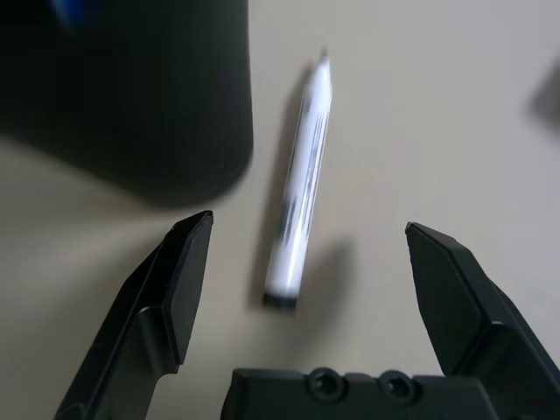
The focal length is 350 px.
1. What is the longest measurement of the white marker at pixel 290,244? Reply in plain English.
About 4.7 inches.
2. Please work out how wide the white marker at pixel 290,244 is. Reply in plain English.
I'd estimate 0.5 inches.
